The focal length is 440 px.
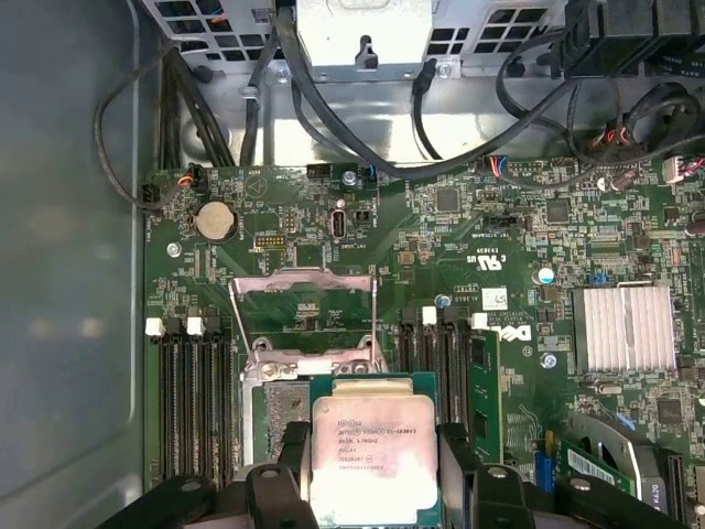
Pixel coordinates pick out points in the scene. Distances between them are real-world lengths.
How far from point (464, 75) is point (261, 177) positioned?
13.2 cm

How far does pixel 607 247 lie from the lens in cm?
22.9

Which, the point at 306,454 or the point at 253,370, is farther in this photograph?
the point at 253,370

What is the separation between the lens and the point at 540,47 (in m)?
0.240

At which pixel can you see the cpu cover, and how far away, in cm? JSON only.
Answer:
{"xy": [303, 314], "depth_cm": 22.9}

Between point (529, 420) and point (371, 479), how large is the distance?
114 millimetres

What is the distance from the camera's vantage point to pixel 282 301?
23.0 centimetres

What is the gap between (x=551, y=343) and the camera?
0.742ft

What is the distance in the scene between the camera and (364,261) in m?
0.231

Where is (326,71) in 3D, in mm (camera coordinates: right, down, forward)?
(-8, -72, 158)

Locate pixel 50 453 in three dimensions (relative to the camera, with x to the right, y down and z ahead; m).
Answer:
(-0.112, 0.069, 0.162)

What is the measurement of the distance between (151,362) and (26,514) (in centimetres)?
8.5

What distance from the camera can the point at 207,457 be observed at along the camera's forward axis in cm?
22.3

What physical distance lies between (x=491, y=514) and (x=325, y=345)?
14.4 centimetres

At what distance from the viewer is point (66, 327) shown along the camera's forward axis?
17.3 cm

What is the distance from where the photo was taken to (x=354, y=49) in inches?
6.07

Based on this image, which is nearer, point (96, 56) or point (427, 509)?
point (427, 509)

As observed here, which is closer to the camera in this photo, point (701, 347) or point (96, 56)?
point (96, 56)
